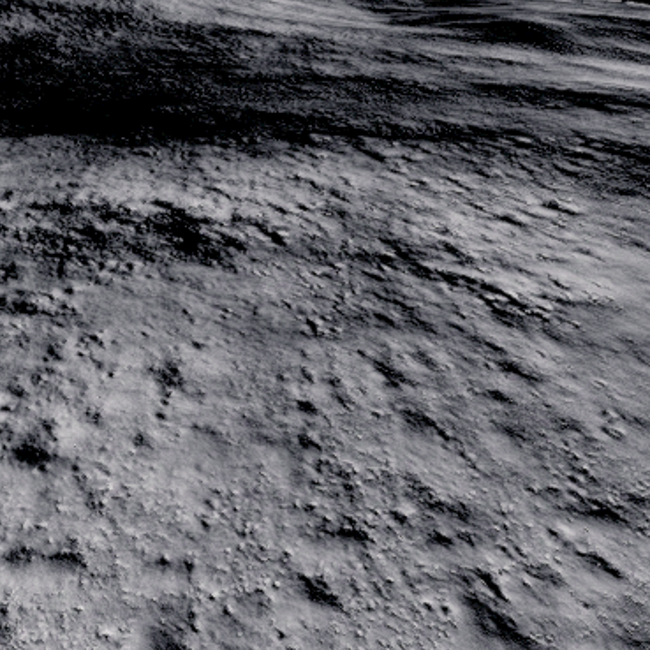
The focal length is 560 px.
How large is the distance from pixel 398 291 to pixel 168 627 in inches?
425

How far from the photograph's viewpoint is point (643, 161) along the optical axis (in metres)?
29.2

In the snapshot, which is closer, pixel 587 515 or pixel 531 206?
pixel 587 515

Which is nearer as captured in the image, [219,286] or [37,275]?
[219,286]

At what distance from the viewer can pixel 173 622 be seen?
8.17 meters

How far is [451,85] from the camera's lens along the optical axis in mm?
48206

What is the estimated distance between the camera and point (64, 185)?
28835 mm

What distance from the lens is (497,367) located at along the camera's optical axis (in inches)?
522

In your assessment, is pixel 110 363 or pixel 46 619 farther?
pixel 110 363

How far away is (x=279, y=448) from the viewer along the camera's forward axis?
11.0 metres

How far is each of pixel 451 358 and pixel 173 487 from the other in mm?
6789

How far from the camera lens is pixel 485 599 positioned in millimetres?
8313

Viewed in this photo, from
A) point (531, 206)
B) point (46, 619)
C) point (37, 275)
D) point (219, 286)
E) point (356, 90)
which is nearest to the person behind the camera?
point (46, 619)

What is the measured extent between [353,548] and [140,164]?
28.1m

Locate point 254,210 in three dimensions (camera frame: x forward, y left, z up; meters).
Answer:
(23.69, 2.95, 4.97)

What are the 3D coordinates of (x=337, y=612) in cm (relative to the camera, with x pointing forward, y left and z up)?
(821, -20, -373)

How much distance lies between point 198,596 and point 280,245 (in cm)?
1333

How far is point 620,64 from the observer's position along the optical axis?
221ft

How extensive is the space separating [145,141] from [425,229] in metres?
23.3

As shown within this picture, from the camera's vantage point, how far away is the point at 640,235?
20.9 m

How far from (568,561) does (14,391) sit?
1115 cm

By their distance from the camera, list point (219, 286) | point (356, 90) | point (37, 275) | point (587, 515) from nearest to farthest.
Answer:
point (587, 515), point (219, 286), point (37, 275), point (356, 90)

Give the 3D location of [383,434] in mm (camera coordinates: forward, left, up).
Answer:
(11313, -1160, -2022)
